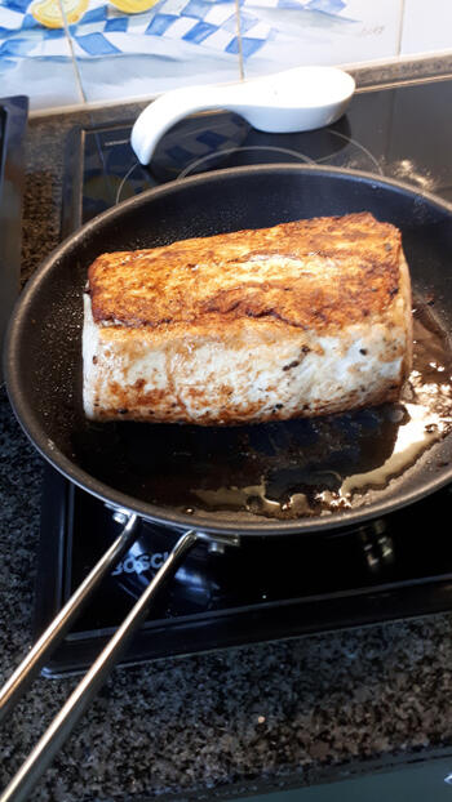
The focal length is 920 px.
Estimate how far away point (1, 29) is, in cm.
78.6
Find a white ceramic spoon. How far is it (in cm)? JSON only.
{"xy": [252, 103], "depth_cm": 78.2}
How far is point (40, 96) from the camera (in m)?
0.856
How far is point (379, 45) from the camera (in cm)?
85.8
